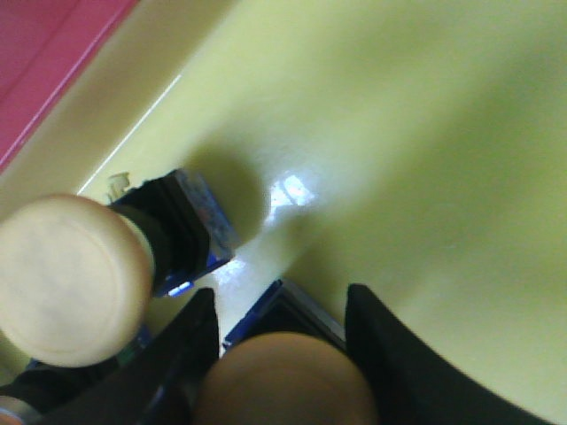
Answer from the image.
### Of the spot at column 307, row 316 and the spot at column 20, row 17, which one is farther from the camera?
The spot at column 20, row 17.

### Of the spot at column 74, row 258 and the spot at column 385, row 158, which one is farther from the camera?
The spot at column 385, row 158.

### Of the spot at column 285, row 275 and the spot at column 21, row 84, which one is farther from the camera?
The spot at column 285, row 275.

